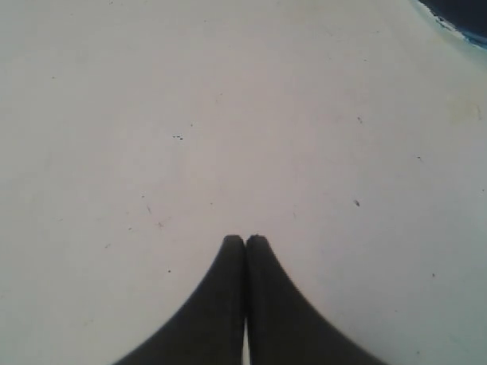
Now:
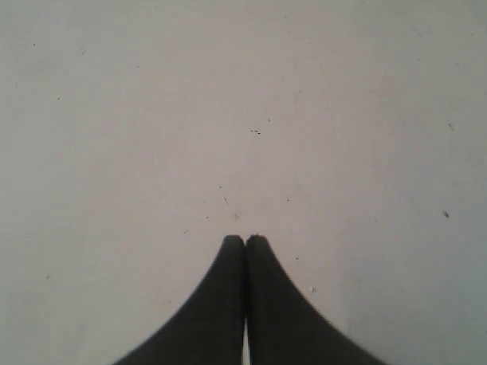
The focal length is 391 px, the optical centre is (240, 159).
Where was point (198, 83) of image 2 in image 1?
[118, 91]
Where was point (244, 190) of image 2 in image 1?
[167, 197]
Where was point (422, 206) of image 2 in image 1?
[336, 197]
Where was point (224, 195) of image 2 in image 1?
[147, 204]
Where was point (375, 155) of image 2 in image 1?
[293, 152]
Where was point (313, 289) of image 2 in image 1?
hidden
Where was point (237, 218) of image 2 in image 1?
[161, 227]
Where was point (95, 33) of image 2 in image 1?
[5, 43]
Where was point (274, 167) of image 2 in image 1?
[197, 172]
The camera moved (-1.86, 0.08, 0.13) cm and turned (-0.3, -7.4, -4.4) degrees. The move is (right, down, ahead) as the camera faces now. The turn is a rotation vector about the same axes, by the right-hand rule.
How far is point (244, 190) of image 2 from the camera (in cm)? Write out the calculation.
Same point in image 1: (167, 197)
Lens distortion: small
With the camera's turn undone = (167, 197) rotated by (0.3, 7.4, 4.4) degrees = (216, 191)
Parallax in x = 216 - 244 = -28 px
Pixels from centre = 216 - 240 = -24 px
Depth = (focal length · move right - pixels from centre · move ahead) / parallax = (391 · (-1.86) - (-24) · 0.13) / (-28) = (-727.26 - (-3.12)) / (-28) = -724.14 / (-28) = 25.9 cm
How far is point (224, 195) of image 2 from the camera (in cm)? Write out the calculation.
Same point in image 1: (147, 204)
Lens distortion: small
With the camera's turn undone = (147, 204) rotated by (0.3, 7.4, 4.4) degrees = (196, 196)
Parallax in x = 196 - 224 = -28 px
Pixels from centre = 196 - 240 = -44 px
Depth = (focal length · move right - pixels from centre · move ahead) / parallax = (391 · (-1.86) - (-44) · 0.13) / (-28) = (-727.26 - (-5.72)) / (-28) = -721.54 / (-28) = 25.8 cm
